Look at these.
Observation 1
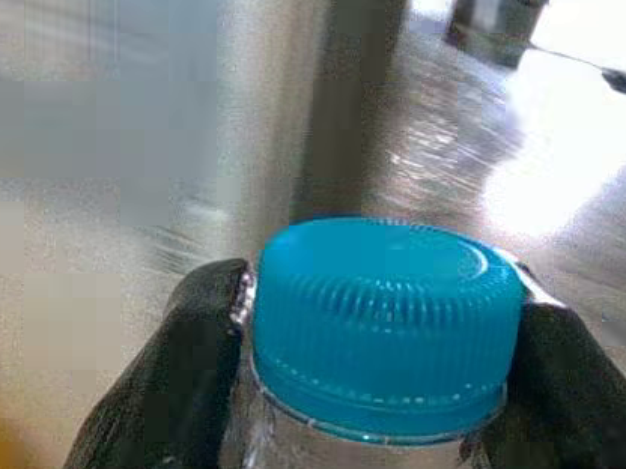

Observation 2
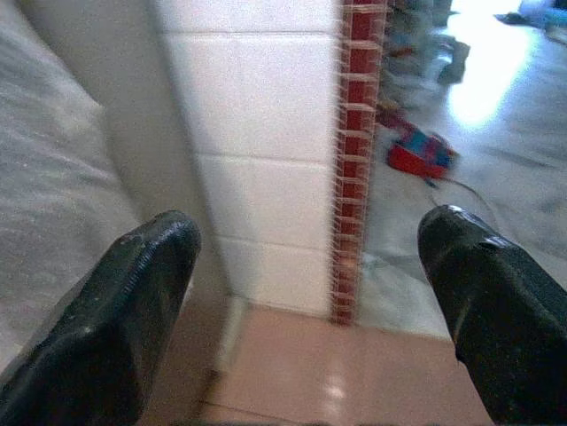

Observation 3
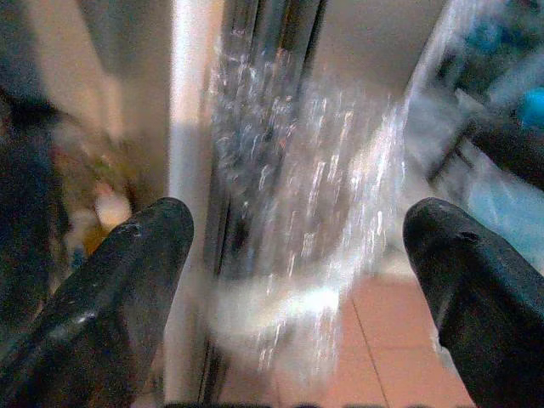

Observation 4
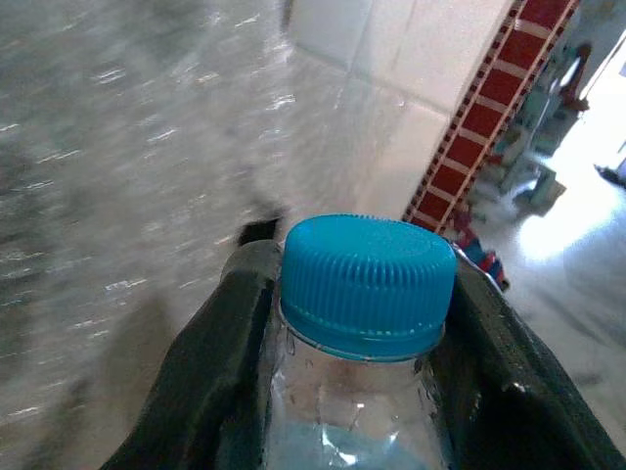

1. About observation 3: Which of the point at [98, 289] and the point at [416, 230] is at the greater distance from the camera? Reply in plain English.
Seen from the camera, of the point at [98, 289] and the point at [416, 230] the further one is the point at [416, 230].
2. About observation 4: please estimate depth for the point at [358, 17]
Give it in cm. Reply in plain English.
The estimated depth of the point at [358, 17] from the camera is 52.0 cm.
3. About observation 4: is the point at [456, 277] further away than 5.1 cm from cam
yep
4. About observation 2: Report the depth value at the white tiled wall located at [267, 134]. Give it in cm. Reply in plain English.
The white tiled wall located at [267, 134] lies at roughly 66.2 cm from the camera.
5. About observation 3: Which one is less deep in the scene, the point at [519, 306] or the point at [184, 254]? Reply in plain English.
The nearer to the camera, of the point at [519, 306] and the point at [184, 254], is the point at [519, 306].
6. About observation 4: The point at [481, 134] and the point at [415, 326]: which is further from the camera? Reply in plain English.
Of the point at [481, 134] and the point at [415, 326], the camera is farther from the point at [481, 134].
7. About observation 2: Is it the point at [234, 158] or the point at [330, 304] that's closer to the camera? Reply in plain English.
Comparing how far the point at [234, 158] and the point at [330, 304] are from the camera, the nearer is the point at [234, 158].
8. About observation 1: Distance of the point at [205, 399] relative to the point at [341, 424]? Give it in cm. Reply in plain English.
The vector from the point at [341, 424] to the point at [205, 399] has a length of 1.5 cm.
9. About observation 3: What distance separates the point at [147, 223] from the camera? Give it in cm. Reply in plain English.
As far as I can tell, the point at [147, 223] is 7.9 cm from the camera.
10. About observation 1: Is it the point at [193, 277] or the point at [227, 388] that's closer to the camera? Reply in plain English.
Of the point at [193, 277] and the point at [227, 388], the shallower in depth is the point at [227, 388].
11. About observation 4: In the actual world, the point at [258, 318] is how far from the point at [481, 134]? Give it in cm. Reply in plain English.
The real-world distance between the point at [258, 318] and the point at [481, 134] is approximately 52.5 cm.
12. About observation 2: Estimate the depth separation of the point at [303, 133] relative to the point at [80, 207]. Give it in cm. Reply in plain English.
How much farther the point at [303, 133] is than the point at [80, 207] from the camera: 34.3 cm.
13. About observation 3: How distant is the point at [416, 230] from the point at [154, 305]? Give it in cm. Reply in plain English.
The direct distance between the point at [154, 305] and the point at [416, 230] works out to 7.0 cm.
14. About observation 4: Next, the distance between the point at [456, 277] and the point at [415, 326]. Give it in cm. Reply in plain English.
Straight-line distance, the point at [456, 277] to the point at [415, 326]: 1.6 cm.
